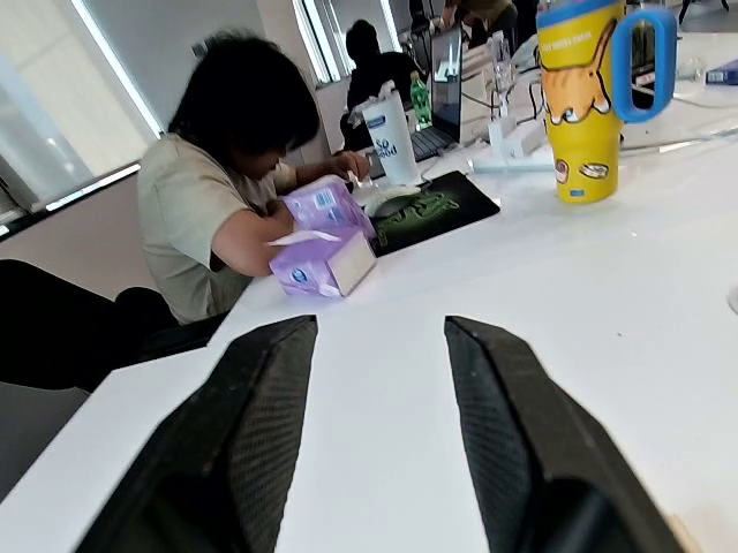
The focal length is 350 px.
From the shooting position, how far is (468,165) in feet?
2.406

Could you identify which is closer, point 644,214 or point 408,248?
point 644,214

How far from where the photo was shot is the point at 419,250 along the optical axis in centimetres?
50.9

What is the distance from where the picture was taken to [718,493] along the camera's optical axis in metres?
0.172

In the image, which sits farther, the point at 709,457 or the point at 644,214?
the point at 644,214

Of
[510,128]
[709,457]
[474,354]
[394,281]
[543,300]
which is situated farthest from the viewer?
[510,128]

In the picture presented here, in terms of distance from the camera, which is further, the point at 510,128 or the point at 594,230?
the point at 510,128

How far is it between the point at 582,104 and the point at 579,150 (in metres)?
0.051

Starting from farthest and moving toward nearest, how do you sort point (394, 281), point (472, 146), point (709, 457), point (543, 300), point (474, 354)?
point (472, 146) > point (394, 281) > point (543, 300) > point (709, 457) > point (474, 354)

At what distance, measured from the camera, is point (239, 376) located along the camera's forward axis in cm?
6.5

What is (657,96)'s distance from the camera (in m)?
0.346

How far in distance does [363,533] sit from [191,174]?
683 mm

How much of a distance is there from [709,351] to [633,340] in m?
0.043

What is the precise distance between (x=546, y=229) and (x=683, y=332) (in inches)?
8.21

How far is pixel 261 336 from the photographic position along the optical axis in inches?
3.03

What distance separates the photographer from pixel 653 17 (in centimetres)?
31.4

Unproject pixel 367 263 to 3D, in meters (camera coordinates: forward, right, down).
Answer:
(0.504, -0.013, -0.054)

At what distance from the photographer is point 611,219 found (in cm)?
39.7

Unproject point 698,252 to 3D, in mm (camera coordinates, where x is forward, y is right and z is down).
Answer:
(311, 288, -43)

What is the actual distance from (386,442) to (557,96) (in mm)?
418

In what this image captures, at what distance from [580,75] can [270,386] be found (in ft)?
1.528

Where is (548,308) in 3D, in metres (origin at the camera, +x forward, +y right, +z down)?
(0.322, 0.158, 0.007)

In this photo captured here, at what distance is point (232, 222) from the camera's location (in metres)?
0.601
